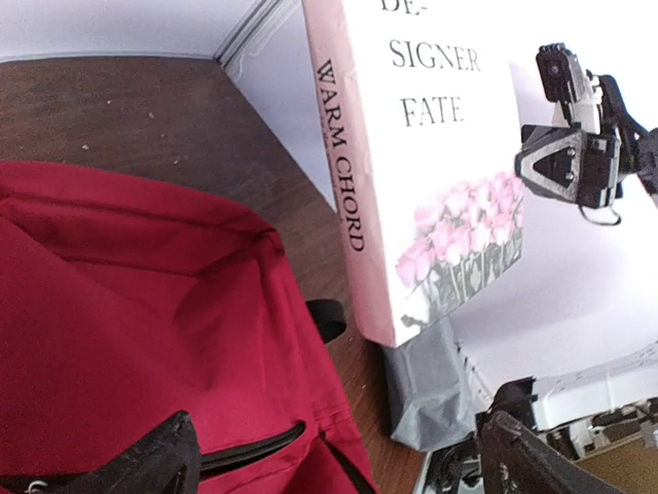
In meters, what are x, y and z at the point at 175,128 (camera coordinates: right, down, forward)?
(-0.206, -0.164, 0.385)

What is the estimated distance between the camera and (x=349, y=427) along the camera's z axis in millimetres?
292

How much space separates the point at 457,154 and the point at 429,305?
8.8cm

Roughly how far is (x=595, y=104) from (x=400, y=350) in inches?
13.41

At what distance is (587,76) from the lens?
0.708 feet

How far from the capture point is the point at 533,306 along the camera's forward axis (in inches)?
21.82

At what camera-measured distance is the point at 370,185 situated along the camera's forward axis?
6.16 inches

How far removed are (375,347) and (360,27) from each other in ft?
1.30

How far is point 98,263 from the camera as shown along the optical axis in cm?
20.8

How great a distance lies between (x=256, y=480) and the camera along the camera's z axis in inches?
7.81

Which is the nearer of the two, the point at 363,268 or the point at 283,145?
the point at 363,268

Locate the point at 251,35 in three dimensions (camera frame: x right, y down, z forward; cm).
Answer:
(-16.2, -41.6, 54.5)

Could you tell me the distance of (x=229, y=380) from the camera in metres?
0.18

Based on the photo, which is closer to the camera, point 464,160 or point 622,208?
point 464,160

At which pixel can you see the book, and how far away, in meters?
[432,154], 0.172 meters

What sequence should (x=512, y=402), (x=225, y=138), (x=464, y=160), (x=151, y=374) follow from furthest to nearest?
(x=225, y=138) → (x=512, y=402) → (x=464, y=160) → (x=151, y=374)

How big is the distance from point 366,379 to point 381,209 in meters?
0.30

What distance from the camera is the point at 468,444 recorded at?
41.4cm
